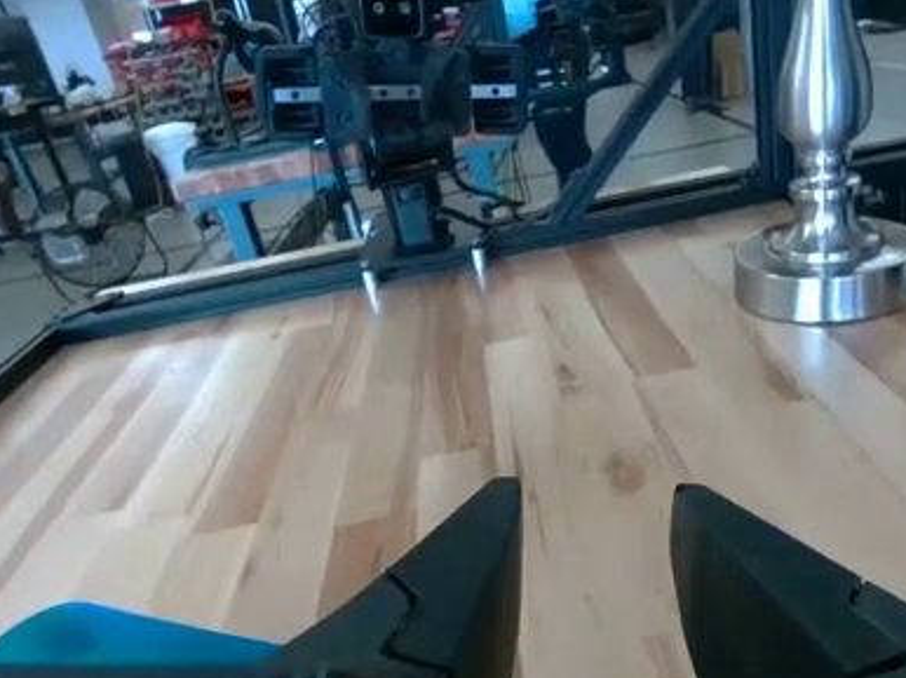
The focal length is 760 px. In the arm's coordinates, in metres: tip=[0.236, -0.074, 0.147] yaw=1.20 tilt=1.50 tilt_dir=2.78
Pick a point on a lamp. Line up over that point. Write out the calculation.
Lamp: pixel (834, 278)
Spot straight below the gripper: below the image
Error right in the image: about 0.167 m
Error up in the image: about 0.400 m
Image right, in the arm's axes = (cos(yaw), sin(yaw)) = (cos(1.20), sin(1.20)) = (0.362, 0.932)
Image up, in the arm's axes = (-sin(yaw), cos(yaw)) = (-0.932, 0.362)
Move = error right * image right + error up * image up = 0.167 * (0.362, 0.932) + 0.400 * (-0.932, 0.362) = (-0.312, 0.300) m
New position = tip + move = (0.236, -0.074) + (-0.312, 0.300) = (-0.076, 0.226) m
Distance to move = sqrt((-0.312)^2 + 0.300^2) = 0.433 m
Lined up already (within 0.02 m)? 0.433 >= 0.02, so no
